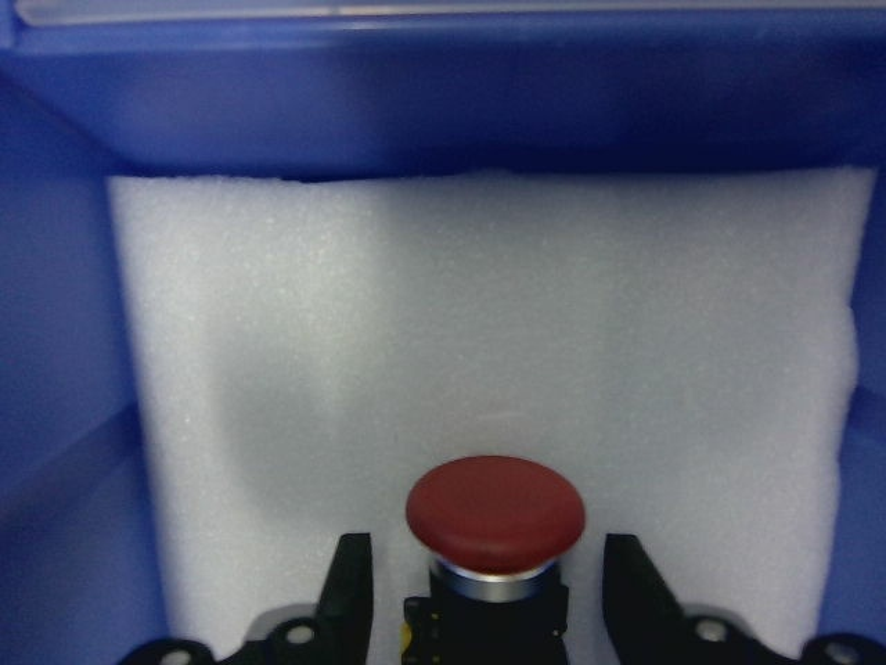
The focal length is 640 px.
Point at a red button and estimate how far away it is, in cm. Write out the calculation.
Position in the image: (500, 516)
Endpoints: (407, 514), (583, 514)
Size in the image = 583 - 407 = 176 px
Real size ≈ 3.6 cm
Distance = focal length × real size / size in the image = 640 × 3.6 / 176 = 13.1 cm
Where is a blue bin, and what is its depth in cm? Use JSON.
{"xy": [321, 97], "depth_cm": 11.8}
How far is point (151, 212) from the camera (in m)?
0.141
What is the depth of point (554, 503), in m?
0.133
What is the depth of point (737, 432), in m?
0.158
